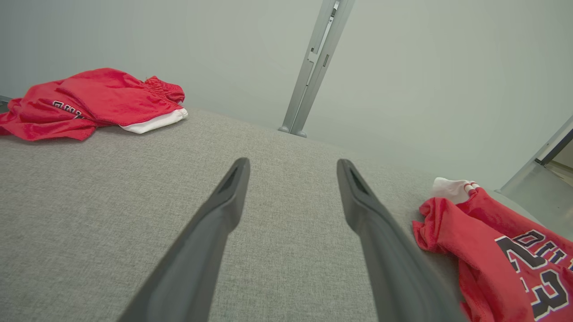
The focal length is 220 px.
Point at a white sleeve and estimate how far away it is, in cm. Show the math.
Pixel: (172, 117)
Opposite edges: (127, 130), (187, 113)
Span in pixels = sqrt((187 - 127)^2 + (130 - 113)^2) = 62 px
Actual span ≈ 9.1 cm
Depth = focal length * actual span / span in pixels = 220 * 9.1 / 62 = 32.3 cm
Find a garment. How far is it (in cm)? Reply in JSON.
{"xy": [102, 97], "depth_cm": 27.8}
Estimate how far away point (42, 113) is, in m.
0.240
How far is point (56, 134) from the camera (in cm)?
23.2
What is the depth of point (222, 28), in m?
0.598
